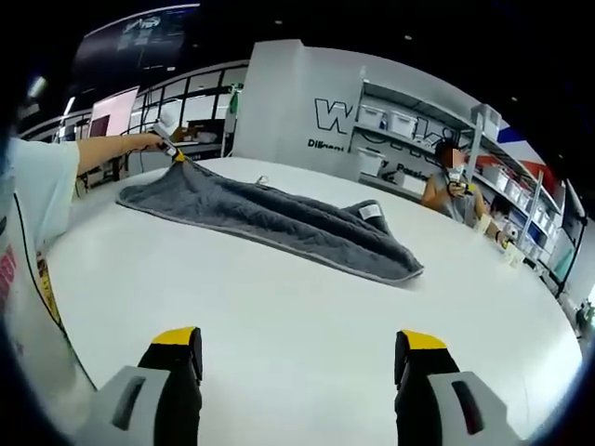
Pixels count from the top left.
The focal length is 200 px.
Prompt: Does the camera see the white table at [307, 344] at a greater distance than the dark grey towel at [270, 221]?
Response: no

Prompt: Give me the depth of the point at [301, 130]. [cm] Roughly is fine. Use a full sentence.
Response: Along the camera's viewing axis, the point at [301, 130] is 239 cm out.

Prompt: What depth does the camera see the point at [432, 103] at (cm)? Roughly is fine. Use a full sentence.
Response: Seen from the camera, the point at [432, 103] lies at a depth of 152 cm.

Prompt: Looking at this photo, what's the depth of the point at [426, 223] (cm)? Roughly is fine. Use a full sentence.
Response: From where the picture was taken, the point at [426, 223] is about 60 cm away.

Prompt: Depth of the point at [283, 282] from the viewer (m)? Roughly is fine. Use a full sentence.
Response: In this image, the depth of the point at [283, 282] is roughly 0.23 m.

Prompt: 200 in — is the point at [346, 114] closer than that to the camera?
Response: yes

